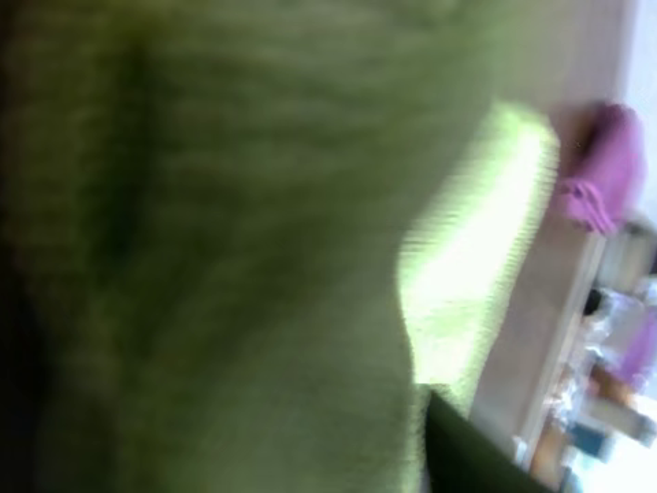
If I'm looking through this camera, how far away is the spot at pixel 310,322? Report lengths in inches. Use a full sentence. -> Measured from the camera, the spot at pixel 310,322 is 2.8 inches away.
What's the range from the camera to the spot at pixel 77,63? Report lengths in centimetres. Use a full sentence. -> The camera sees the spot at pixel 77,63 at a depth of 5.8 centimetres.
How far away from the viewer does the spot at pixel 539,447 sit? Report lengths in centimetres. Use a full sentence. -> The range from the camera to the spot at pixel 539,447 is 115.5 centimetres.
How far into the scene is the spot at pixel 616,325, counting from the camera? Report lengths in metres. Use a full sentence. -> The spot at pixel 616,325 appears at a camera distance of 1.258 metres.
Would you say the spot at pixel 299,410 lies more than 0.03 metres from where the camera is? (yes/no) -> yes
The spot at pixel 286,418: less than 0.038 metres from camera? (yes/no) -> no
